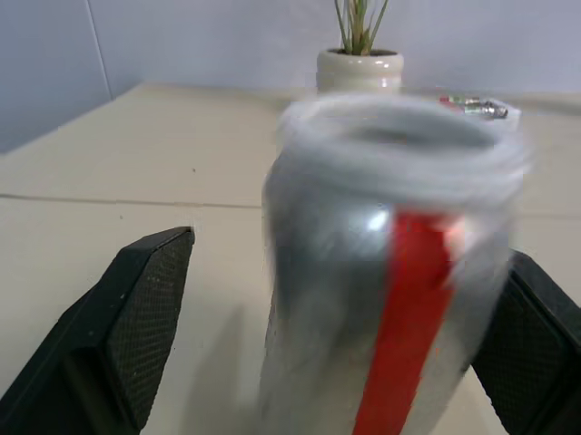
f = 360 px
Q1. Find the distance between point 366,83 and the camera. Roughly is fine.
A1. 41 centimeters

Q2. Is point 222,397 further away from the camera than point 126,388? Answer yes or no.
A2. Yes

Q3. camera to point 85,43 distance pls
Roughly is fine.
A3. 61 centimeters

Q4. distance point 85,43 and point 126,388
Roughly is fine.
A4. 72 centimeters

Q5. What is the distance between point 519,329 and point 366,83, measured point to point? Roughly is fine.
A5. 39 centimeters

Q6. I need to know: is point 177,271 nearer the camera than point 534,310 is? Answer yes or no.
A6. No

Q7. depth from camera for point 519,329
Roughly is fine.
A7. 7 centimeters

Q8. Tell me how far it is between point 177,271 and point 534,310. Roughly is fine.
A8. 8 centimeters

